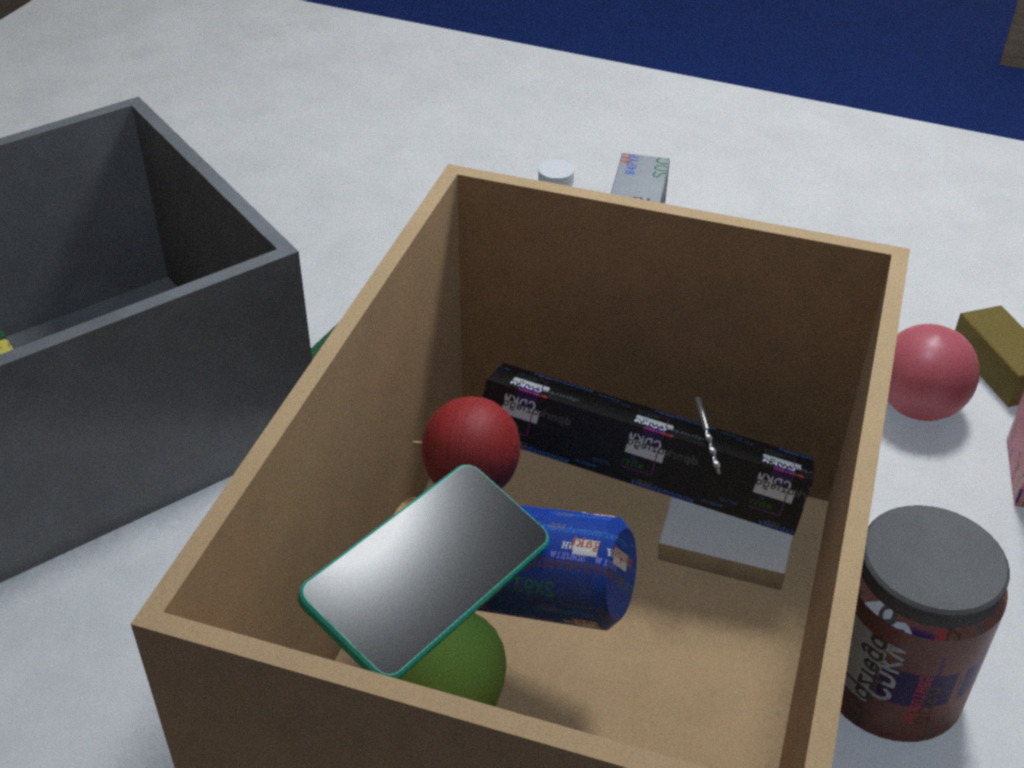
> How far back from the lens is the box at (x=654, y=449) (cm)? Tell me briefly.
The depth is 81.0cm.
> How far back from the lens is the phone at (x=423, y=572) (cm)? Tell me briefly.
The depth is 66.2cm.
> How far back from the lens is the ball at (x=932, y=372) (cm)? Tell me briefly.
The depth is 92.4cm.
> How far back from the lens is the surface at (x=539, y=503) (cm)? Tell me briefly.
The depth is 90.1cm.
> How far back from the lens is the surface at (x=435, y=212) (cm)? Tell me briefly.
The depth is 79.8cm.
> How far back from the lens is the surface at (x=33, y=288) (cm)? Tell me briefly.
The depth is 102.5cm.
